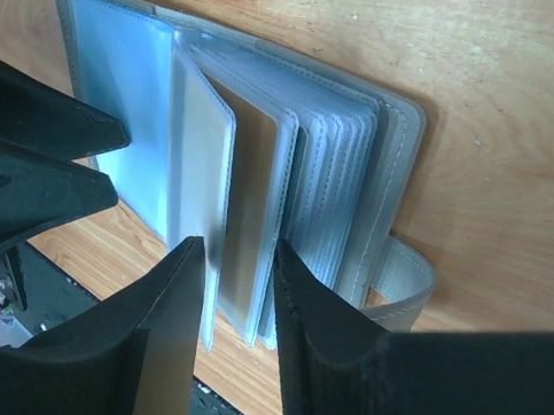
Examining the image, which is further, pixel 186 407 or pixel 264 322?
pixel 264 322

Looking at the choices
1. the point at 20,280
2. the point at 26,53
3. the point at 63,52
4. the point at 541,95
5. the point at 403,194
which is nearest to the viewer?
the point at 541,95

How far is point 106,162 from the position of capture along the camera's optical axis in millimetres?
232

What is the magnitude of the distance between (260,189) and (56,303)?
308 mm

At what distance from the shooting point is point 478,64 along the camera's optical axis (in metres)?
0.11

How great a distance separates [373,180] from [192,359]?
0.221 feet

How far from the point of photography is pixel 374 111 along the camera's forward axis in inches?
4.94

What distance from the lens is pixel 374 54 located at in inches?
5.04

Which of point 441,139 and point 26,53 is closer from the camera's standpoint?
point 441,139

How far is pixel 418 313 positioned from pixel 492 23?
76mm

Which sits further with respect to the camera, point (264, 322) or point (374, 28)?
point (264, 322)

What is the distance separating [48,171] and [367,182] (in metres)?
0.10

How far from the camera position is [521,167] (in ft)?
0.38

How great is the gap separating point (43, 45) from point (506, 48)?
0.22 metres

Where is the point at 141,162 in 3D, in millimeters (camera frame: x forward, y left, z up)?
(205, 57, 19)

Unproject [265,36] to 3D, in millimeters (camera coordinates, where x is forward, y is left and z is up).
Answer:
(148, 4, 52)

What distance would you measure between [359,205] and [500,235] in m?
0.04

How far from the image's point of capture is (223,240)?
152 millimetres

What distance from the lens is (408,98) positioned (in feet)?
0.42

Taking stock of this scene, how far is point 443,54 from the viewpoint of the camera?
11.7 cm

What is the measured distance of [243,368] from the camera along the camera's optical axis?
0.24 meters

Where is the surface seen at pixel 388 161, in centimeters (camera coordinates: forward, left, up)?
(13.3, -3.0, 1.3)

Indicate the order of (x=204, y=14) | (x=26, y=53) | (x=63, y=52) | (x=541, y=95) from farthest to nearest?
1. (x=26, y=53)
2. (x=63, y=52)
3. (x=204, y=14)
4. (x=541, y=95)
